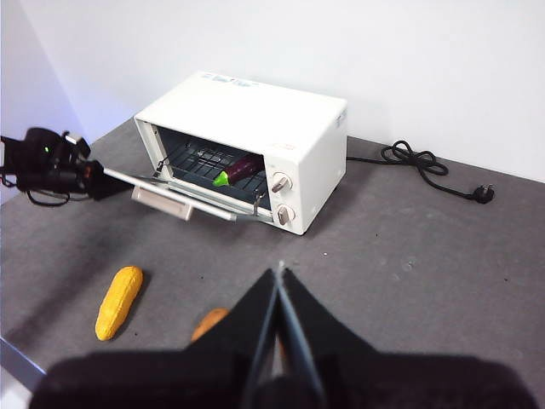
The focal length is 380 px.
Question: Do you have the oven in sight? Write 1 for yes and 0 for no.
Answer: 1

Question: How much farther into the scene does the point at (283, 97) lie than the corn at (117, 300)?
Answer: It's 10.0 cm farther away.

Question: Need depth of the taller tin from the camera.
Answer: I can't see the taller tin here.

